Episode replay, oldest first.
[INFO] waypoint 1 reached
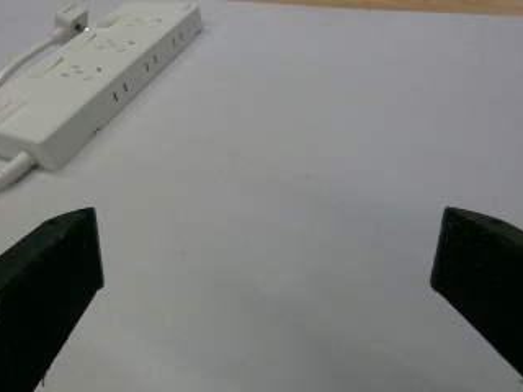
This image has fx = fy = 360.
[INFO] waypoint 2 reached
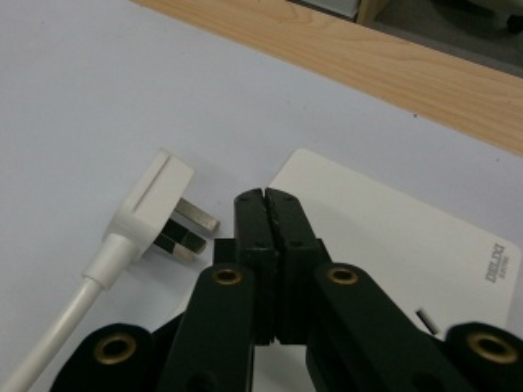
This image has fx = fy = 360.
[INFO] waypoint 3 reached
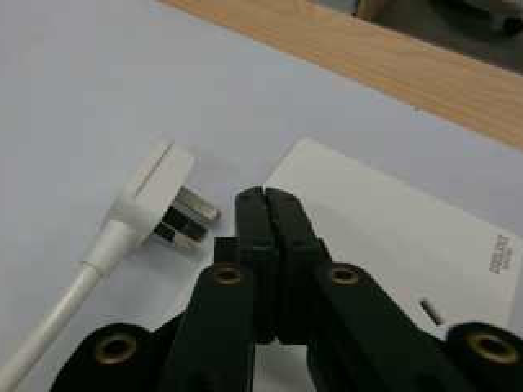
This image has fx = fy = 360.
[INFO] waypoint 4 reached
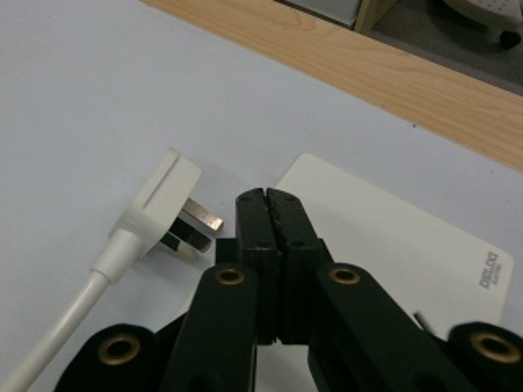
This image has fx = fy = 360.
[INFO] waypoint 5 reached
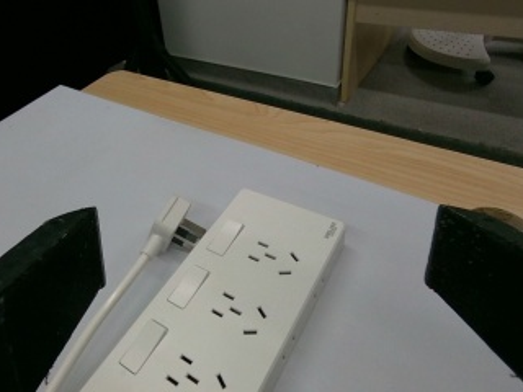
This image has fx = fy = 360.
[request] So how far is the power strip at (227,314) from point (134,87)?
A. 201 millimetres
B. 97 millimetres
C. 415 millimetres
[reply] C. 415 millimetres
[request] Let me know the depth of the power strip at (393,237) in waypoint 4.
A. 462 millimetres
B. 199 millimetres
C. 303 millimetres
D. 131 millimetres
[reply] D. 131 millimetres
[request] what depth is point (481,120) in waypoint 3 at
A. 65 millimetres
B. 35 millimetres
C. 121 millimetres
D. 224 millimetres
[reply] D. 224 millimetres
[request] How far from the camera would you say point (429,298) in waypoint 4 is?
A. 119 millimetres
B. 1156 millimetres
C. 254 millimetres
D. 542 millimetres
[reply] A. 119 millimetres
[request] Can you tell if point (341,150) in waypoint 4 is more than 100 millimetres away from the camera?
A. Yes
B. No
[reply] A. Yes
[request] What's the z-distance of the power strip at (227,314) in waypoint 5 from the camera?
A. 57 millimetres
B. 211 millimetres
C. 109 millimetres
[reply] B. 211 millimetres
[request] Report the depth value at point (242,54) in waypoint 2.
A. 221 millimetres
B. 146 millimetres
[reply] A. 221 millimetres
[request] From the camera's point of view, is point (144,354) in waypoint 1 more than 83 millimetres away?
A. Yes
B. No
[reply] A. Yes
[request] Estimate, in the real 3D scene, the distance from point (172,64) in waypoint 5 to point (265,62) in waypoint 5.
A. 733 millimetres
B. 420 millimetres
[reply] B. 420 millimetres
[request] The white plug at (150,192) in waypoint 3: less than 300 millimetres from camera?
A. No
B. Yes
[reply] B. Yes
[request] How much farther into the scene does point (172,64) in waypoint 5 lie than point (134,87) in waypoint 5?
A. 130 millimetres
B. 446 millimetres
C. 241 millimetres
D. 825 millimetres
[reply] D. 825 millimetres
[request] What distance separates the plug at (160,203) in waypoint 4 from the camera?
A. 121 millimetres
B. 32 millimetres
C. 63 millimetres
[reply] A. 121 millimetres
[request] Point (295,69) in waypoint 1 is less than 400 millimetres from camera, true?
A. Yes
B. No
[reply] A. Yes
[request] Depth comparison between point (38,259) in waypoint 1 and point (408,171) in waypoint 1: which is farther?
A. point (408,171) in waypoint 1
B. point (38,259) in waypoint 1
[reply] A. point (408,171) in waypoint 1
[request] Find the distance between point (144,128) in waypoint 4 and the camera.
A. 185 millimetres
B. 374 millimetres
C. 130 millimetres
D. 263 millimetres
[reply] A. 185 millimetres
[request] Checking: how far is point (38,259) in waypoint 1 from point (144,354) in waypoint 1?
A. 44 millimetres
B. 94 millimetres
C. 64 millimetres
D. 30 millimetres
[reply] B. 94 millimetres
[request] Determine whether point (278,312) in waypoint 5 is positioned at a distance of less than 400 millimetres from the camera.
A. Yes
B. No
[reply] A. Yes
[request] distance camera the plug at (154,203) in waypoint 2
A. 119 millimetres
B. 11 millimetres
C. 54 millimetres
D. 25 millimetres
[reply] A. 119 millimetres
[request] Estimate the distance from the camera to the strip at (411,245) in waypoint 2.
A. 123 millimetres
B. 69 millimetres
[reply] A. 123 millimetres
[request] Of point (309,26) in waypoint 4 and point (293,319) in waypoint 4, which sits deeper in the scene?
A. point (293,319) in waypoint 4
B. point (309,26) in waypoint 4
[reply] B. point (309,26) in waypoint 4
